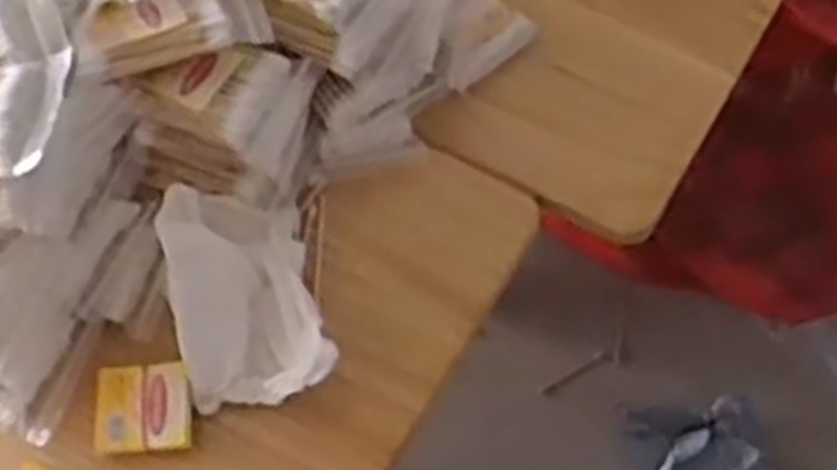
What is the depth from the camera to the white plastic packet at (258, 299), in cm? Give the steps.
Opposite edges: (213, 195), (275, 407)
Actual size across the line of sight ≈ 10.6 cm
Apparent size = sqrt((275 - 213)^2 + (407 - 195)^2) = 221 px
Focal length ≈ 1140 px
Distance from the camera = focal length * actual size / apparent size = 1140 * 10.6 / 221 = 54.7 cm
